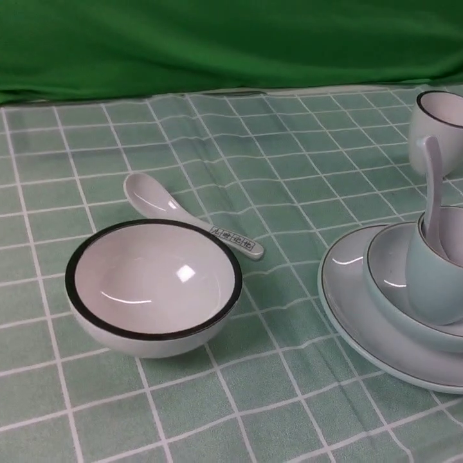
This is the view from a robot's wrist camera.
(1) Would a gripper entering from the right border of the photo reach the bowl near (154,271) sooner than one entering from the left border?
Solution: no
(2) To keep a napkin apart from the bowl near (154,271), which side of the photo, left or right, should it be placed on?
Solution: right
